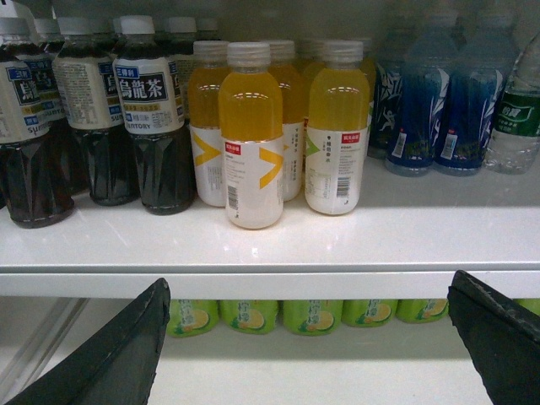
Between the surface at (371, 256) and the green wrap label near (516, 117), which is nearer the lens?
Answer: surface at (371, 256)
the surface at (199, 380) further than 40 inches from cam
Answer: no
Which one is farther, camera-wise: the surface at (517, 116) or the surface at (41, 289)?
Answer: surface at (517, 116)
